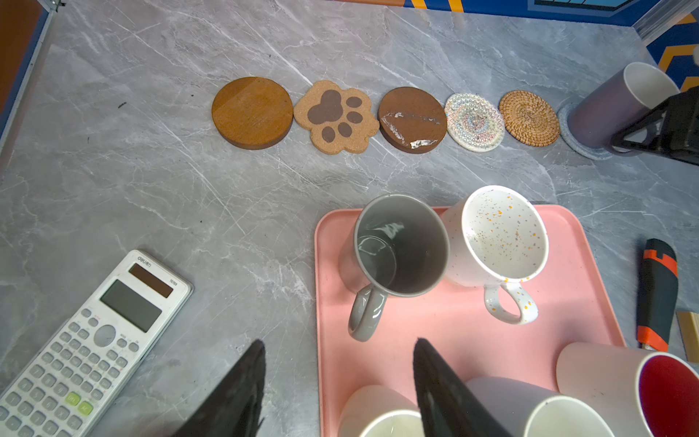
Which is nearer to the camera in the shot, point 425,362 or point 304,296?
point 425,362

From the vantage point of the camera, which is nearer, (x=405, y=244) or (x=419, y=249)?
(x=419, y=249)

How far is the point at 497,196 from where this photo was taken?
0.26 metres

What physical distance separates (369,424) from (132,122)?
1.373 ft

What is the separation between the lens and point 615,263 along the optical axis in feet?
1.16

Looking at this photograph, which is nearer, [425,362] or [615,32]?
[425,362]

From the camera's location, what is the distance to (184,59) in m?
0.37

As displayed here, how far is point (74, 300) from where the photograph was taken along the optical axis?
0.26 metres

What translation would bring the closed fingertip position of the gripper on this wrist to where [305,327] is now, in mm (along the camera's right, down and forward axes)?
(-38, 69, 182)

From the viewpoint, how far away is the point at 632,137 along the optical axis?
0.35 meters

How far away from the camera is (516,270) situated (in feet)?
0.82

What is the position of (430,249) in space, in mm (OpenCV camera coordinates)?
(82, 30, 224)

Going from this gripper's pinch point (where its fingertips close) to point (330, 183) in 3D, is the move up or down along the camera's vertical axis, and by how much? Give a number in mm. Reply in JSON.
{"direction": "up", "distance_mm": 90}

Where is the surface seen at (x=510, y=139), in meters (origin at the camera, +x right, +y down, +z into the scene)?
(0.278, -0.114, 0.401)

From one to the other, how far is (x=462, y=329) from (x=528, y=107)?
37.3 cm

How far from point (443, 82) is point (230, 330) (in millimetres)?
471

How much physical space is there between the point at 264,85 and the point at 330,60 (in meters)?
0.12

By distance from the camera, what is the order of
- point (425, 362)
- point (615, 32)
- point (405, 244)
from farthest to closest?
point (615, 32) > point (405, 244) > point (425, 362)

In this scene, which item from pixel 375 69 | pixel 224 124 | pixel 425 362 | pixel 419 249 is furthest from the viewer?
pixel 375 69

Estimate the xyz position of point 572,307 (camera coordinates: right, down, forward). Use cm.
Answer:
(30.4, 11.4, 32.1)

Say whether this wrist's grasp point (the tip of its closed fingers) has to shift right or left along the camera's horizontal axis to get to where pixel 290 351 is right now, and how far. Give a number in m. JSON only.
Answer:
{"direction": "left", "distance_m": 0.054}

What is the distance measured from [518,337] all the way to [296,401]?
0.27 meters

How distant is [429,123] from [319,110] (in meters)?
0.17

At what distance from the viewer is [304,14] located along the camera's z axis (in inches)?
16.97

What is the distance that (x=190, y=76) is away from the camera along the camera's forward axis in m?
0.36

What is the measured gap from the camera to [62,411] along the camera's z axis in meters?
0.22

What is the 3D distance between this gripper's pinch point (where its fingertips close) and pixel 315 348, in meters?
0.20
